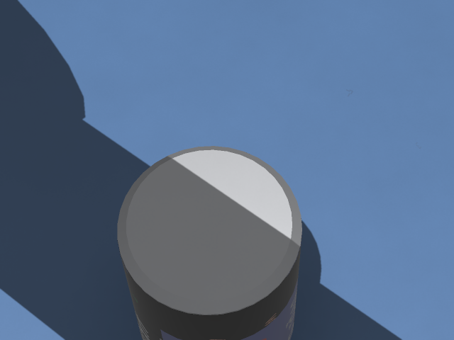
<question>Of pixel x=179, y=241 and pixel x=209, y=139, which one is farther from the camera?</question>
<answer>Pixel x=209, y=139.</answer>
<question>I need to know if the can at pixel x=211, y=248 is closer than 20 cm to the camera. Write 1 for yes and 0 for no.</question>
<answer>0</answer>
<question>Would pixel x=251, y=333 be more than 30 cm from the camera in this shot? Write 1 for yes and 0 for no.</question>
<answer>1</answer>
